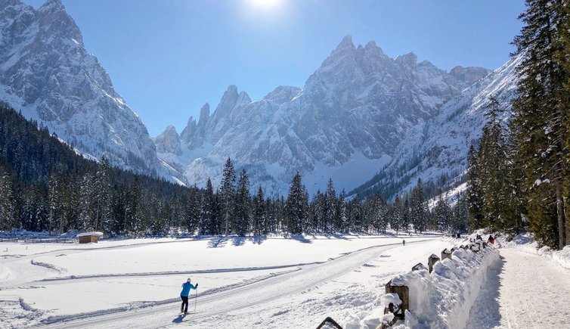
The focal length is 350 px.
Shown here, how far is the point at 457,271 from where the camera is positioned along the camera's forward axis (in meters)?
12.3

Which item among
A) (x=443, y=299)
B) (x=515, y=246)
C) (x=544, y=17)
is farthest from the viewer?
(x=515, y=246)

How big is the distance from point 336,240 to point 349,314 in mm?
66823

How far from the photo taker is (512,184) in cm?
3975

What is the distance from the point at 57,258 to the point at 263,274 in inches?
983

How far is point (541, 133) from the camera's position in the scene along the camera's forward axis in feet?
75.2

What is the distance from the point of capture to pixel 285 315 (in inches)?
559

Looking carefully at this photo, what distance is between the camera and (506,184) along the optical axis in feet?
139

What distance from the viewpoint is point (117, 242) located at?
62625mm

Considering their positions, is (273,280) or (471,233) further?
(471,233)

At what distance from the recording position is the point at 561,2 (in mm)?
21672

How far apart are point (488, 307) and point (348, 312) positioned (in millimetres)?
4519

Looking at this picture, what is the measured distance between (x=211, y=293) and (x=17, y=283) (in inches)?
540

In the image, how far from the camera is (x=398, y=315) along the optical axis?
20.9 ft

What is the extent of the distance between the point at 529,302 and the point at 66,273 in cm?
2981

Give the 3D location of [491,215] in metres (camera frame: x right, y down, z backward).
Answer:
(27.99, 6.99, -47.06)

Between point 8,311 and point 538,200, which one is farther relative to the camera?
point 538,200

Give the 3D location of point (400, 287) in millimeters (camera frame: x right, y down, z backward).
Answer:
(2187, 2323, -6570)

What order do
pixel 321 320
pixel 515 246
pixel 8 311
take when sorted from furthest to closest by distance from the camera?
pixel 515 246
pixel 8 311
pixel 321 320

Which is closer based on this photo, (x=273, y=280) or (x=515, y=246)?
(x=273, y=280)

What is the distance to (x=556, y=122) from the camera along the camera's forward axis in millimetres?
21781

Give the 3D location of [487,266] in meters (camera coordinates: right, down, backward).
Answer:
(11.05, 5.58, -18.92)

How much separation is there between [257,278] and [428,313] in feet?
63.2
